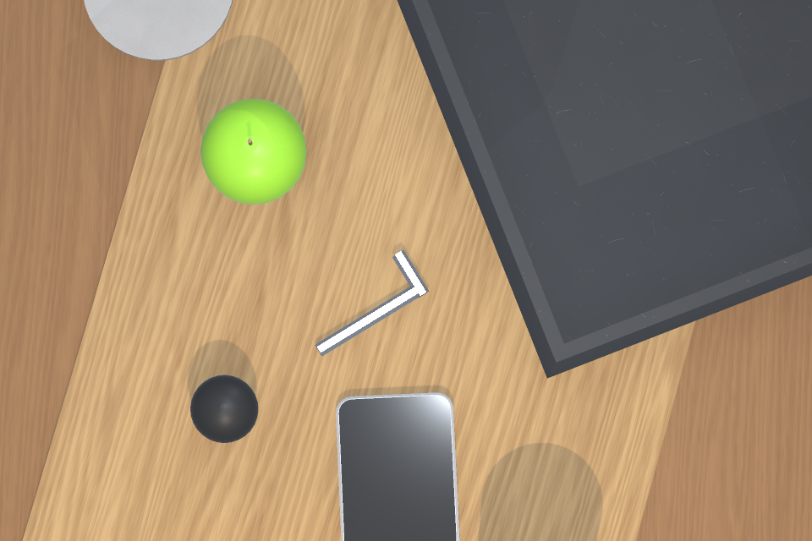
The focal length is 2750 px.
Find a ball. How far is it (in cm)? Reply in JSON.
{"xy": [224, 408], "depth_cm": 171.1}
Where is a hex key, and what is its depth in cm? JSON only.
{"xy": [381, 309], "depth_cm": 175.3}
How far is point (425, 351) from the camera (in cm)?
175.8
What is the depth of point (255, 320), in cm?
176.1
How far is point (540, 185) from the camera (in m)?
1.77
